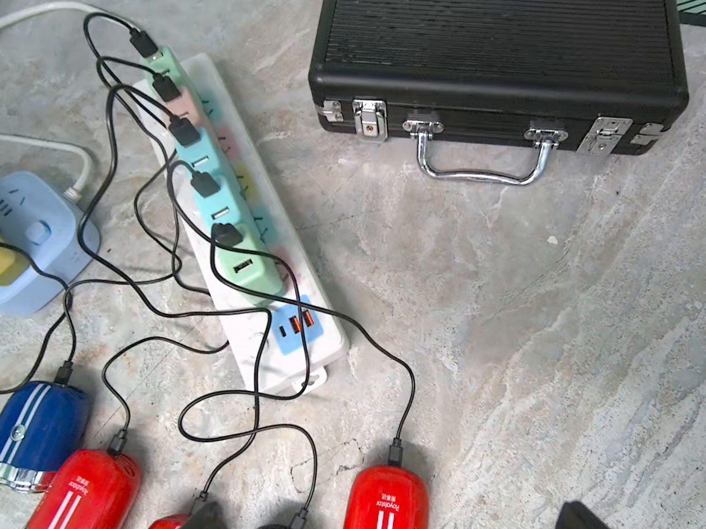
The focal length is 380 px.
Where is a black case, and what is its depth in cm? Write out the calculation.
Pixel: (495, 35)
Opposite edges: (307, 75), (686, 75)
Size in pixels = 686 - 307 = 379 px
Actual size: about 29.9 cm
Depth = focal length * actual size / size in pixels = 380 * 29.9 / 379 = 30.0 cm
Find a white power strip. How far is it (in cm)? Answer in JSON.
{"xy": [327, 350], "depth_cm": 28.4}
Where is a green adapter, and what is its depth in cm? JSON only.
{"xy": [244, 262], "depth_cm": 25.2}
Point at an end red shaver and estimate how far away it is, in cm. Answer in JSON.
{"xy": [385, 524], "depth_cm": 24.8}
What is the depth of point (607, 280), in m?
0.323
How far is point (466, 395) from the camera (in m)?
0.299
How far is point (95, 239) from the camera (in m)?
0.337
